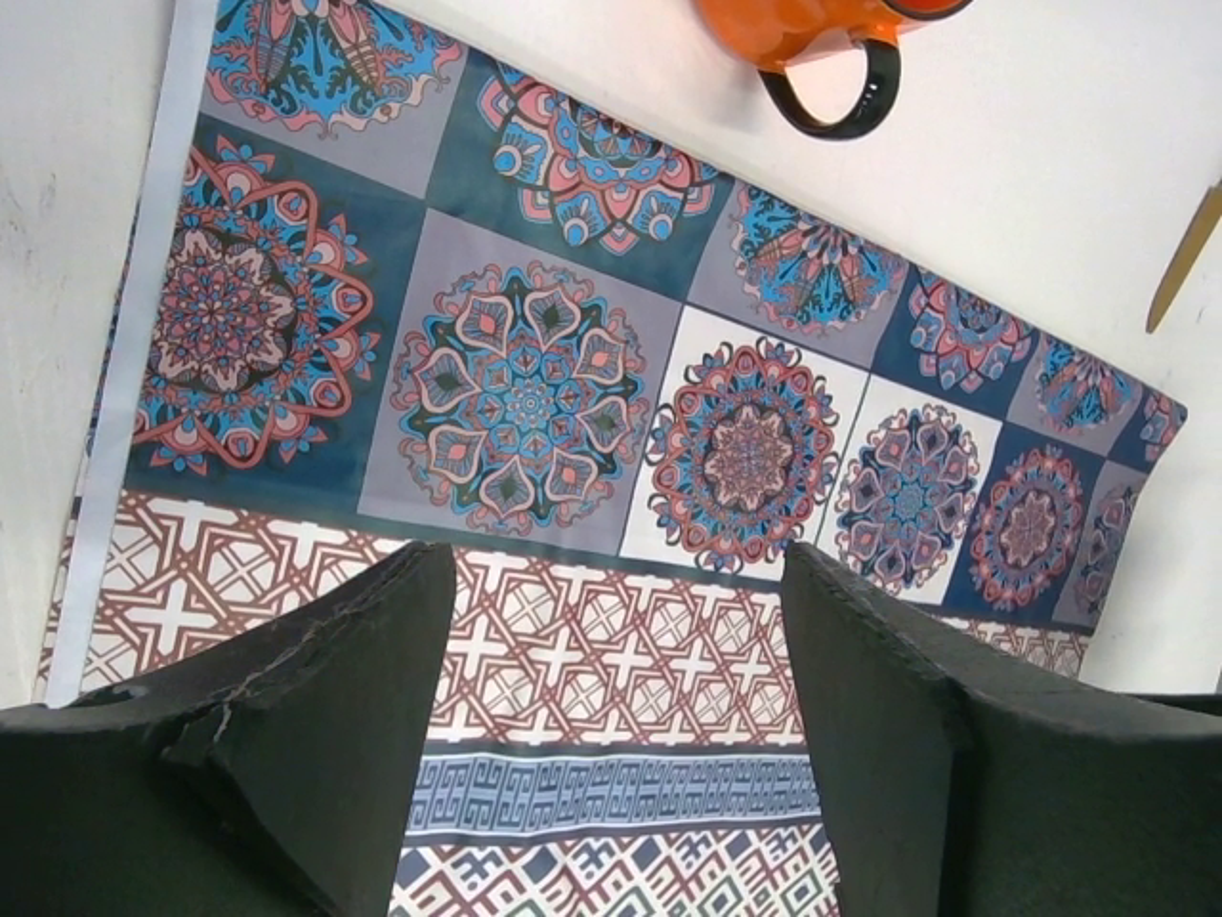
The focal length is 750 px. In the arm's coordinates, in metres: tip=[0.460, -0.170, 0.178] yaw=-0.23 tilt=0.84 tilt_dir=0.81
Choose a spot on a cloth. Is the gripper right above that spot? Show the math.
Cloth: pixel (468, 314)
Where the gripper would land: (414, 446)
Offset right in the picture: about 0.022 m
Offset up in the picture: about 0.049 m
Picture right, in the arm's axes = (cos(yaw), sin(yaw)) = (cos(-0.23), sin(-0.23)) = (0.974, -0.228)
Picture up, in the arm's axes = (-sin(yaw), cos(yaw)) = (0.228, 0.974)
Move = offset right * picture right + offset up * picture up = 0.022 * (0.974, -0.228) + 0.049 * (0.228, 0.974) = (0.033, 0.043) m
New position = tip + move = (0.460, -0.170) + (0.033, 0.043) = (0.493, -0.127) m
Length of the move = sqrt(0.033^2 + 0.043^2) = 0.054 m
Lined up (within 0.02 m)? 0.054 >= 0.02, so no
